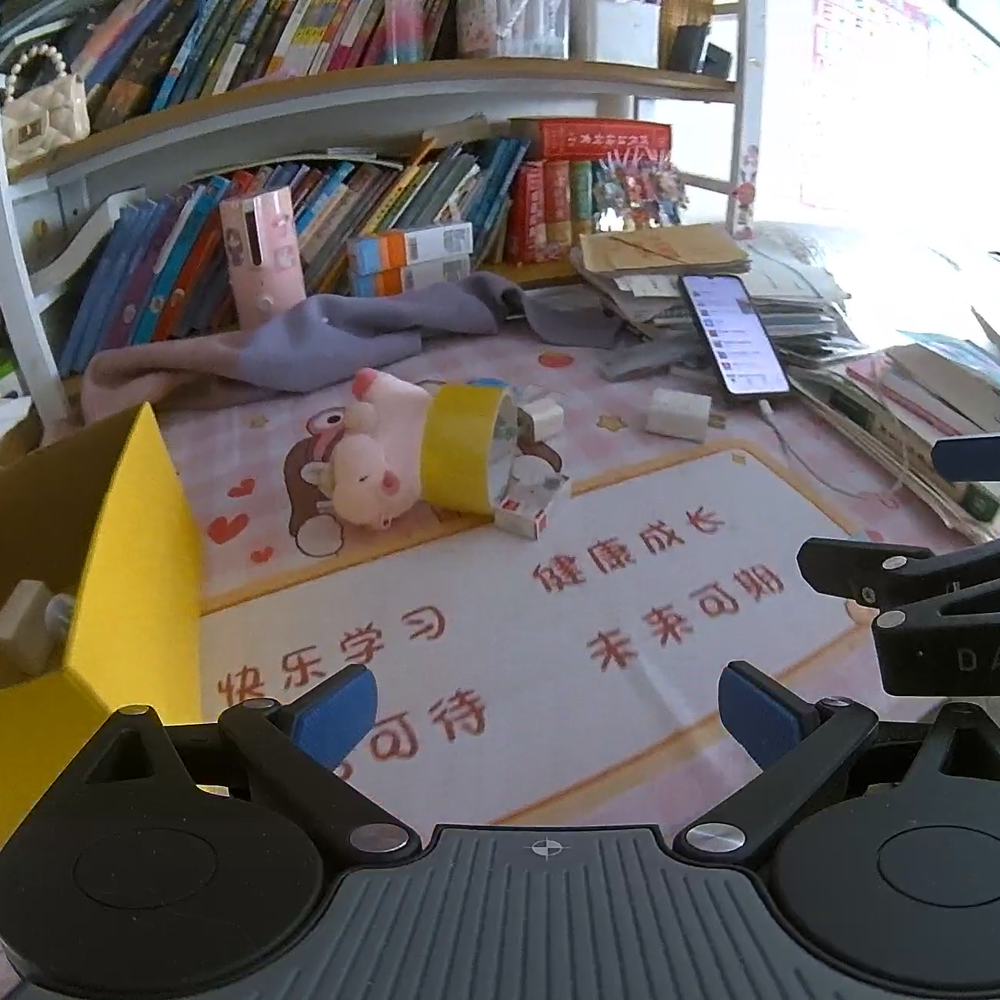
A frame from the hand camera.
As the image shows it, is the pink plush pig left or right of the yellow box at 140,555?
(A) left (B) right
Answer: (B)
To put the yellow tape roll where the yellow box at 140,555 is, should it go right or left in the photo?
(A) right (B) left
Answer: (B)
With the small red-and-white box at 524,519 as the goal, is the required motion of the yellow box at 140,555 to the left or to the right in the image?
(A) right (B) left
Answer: (A)
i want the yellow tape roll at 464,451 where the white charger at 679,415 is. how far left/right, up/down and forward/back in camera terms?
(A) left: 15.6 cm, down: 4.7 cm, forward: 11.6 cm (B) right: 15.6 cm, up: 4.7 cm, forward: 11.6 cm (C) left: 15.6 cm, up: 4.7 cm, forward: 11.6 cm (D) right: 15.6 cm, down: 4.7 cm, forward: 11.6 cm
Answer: (B)
